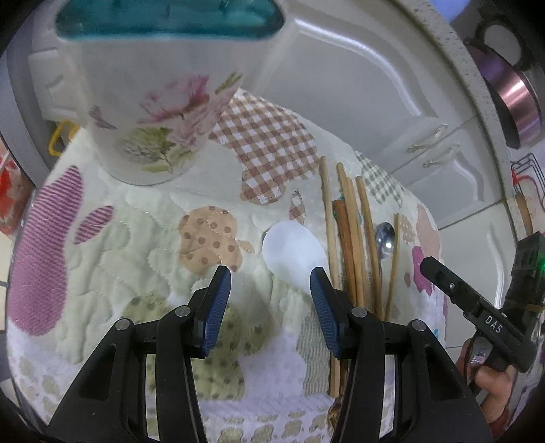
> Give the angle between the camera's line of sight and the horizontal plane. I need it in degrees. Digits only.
55
